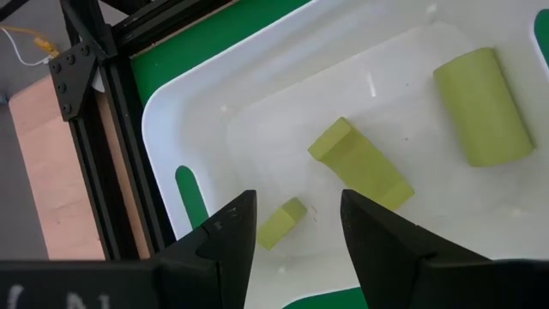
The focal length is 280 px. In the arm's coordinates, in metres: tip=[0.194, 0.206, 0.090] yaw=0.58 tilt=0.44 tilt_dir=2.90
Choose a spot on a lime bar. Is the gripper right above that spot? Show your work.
Lime bar: at (361, 164)
Going straight down, the gripper lands at: (331, 179)
Error right in the picture ≈ 0.021 m
Error up in the picture ≈ 0.012 m
Picture right, in the arm's axes = (cos(yaw), sin(yaw)) = (cos(0.58), sin(0.58)) = (0.836, 0.548)
Picture up, in the arm's axes = (-sin(yaw), cos(yaw)) = (-0.548, 0.836)
Move = error right * picture right + error up * picture up = 0.021 * (0.836, 0.548) + 0.012 * (-0.548, 0.836) = (0.011, 0.022) m
Goal = tip + move = (0.194, 0.206) + (0.011, 0.022) = (0.205, 0.228) m
Distance to move = sqrt(0.011^2 + 0.022^2) = 0.025 m
Lined up (within 0.02 m)? 0.025 >= 0.02, so no
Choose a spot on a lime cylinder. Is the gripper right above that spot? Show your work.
Lime cylinder: at (481, 108)
Going straight down, the gripper lands at: (331, 179)
Error right in the picture ≈ 0.083 m
Error up in the picture ≈ 0.043 m
Picture right, in the arm's axes = (cos(yaw), sin(yaw)) = (cos(0.58), sin(0.58)) = (0.836, 0.548)
Picture up, in the arm's axes = (-sin(yaw), cos(yaw)) = (-0.548, 0.836)
Move = error right * picture right + error up * picture up = 0.083 * (0.836, 0.548) + 0.043 * (-0.548, 0.836) = (0.046, 0.081) m
Goal = tip + move = (0.194, 0.206) + (0.046, 0.081) = (0.240, 0.287) m
Distance to move = sqrt(0.046^2 + 0.081^2) = 0.093 m
Lined up (within 0.02 m)? 0.093 >= 0.02, so no
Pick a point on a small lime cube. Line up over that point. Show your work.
Small lime cube: at (281, 223)
Going straight down, the gripper lands at: (331, 179)
Error right in the picture ≈ -0.029 m
Error up in the picture ≈ -0.029 m
Picture right, in the arm's axes = (cos(yaw), sin(yaw)) = (cos(0.58), sin(0.58)) = (0.836, 0.548)
Picture up, in the arm's axes = (-sin(yaw), cos(yaw)) = (-0.548, 0.836)
Move = error right * picture right + error up * picture up = -0.029 * (0.836, 0.548) + (-0.029) * (-0.548, 0.836) = (-0.008, -0.040) m
Goal = tip + move = (0.194, 0.206) + (-0.008, -0.040) = (0.186, 0.166) m
Distance to move = sqrt((-0.008)^2 + (-0.040)^2) = 0.041 m
Lined up already (within 0.02 m)? 0.041 >= 0.02, so no
